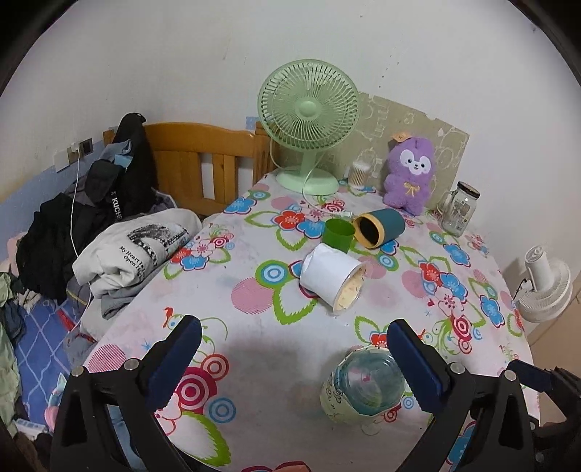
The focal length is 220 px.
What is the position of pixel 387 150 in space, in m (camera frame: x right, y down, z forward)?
(0.283, -0.304, 0.569)

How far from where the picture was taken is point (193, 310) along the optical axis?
25.7cm

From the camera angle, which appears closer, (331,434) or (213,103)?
(331,434)

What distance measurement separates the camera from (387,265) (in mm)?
370

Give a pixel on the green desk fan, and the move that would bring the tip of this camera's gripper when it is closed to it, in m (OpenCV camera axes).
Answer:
(309, 112), offset (0.034, -0.315, 0.252)

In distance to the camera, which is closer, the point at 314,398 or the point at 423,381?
the point at 423,381

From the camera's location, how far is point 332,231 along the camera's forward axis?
380 millimetres

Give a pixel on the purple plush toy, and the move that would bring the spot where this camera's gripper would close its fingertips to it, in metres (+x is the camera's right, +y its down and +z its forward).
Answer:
(408, 172), offset (0.305, -0.246, 0.373)

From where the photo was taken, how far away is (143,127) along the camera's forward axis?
660 millimetres

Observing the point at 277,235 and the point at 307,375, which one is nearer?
the point at 307,375

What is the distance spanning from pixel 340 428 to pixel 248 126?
77.3 centimetres

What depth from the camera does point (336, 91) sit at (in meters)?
0.357

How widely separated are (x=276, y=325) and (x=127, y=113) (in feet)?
3.724

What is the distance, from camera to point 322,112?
0.383 metres

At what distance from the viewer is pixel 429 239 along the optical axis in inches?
18.33

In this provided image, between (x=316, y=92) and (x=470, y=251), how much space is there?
1.772ft

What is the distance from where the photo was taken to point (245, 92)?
1.845ft

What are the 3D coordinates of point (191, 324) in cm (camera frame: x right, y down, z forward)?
(-4.8, 3.4, 9.5)

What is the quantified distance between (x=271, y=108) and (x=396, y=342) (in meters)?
0.479
